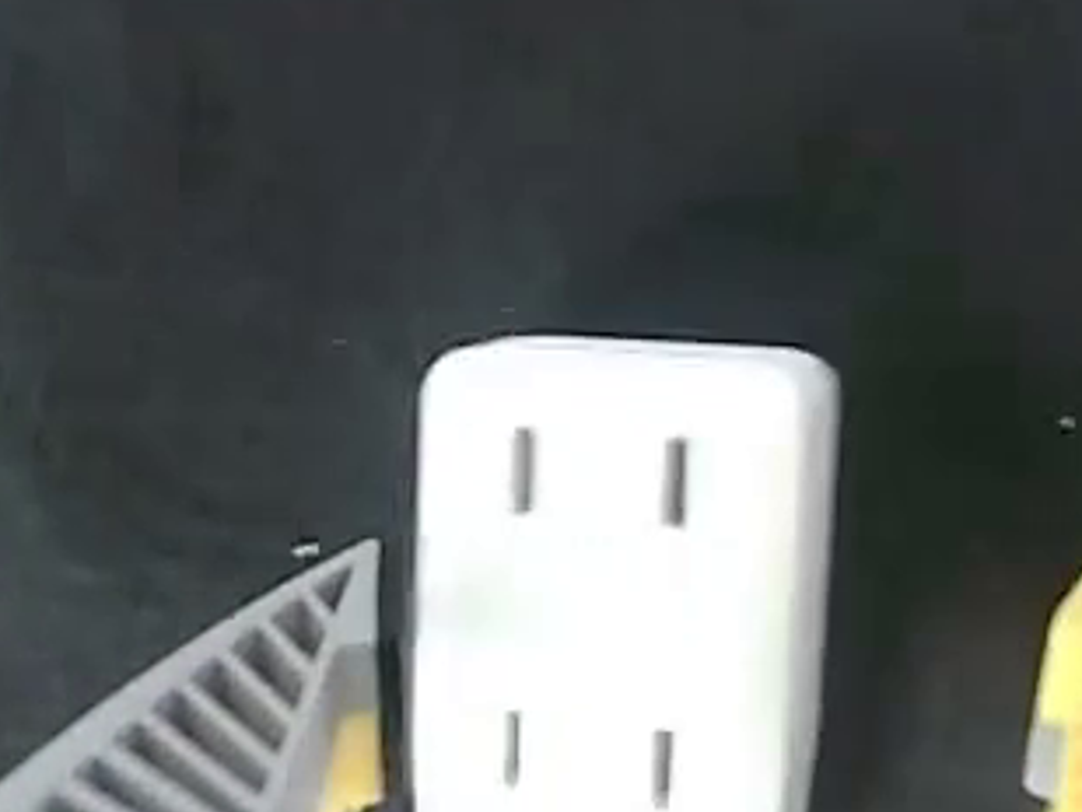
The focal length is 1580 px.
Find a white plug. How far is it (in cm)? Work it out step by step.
Location: (628, 498)
Edge pixels: (411, 683), (817, 698)
Size in pixels = sqrt((817 - 411)^2 + (698 - 683)^2) = 406 px
Actual size ≈ 3.0 cm
Depth = focal length * actual size / size in pixels = 1580 * 3.0 / 406 = 11.7 cm
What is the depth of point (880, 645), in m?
0.138
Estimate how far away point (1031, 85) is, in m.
0.134
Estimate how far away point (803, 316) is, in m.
0.140
